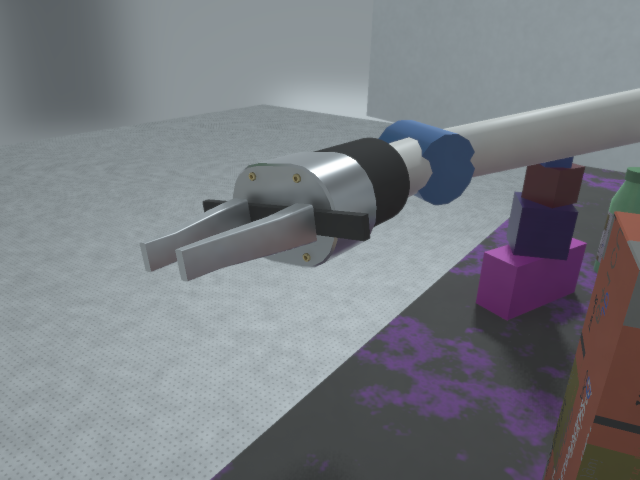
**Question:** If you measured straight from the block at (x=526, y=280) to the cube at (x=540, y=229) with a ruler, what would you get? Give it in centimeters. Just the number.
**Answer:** 5.6

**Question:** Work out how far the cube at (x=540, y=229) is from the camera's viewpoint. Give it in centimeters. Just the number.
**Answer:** 53.5

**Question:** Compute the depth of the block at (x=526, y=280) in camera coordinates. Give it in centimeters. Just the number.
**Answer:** 54.2

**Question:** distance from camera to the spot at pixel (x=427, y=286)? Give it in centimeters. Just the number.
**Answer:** 207.5

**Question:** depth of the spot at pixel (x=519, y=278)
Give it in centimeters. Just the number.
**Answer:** 53.3

